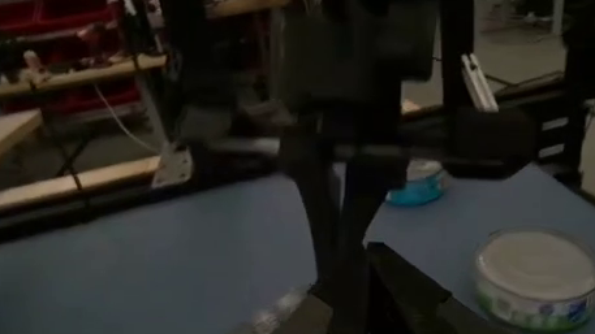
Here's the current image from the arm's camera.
Exercise: find the lateral displacement from the fingertips to the teal tin at (423,189). Reply in plain English. Answer: 8.3 centimetres to the right to line up with the teal tin at (423,189).
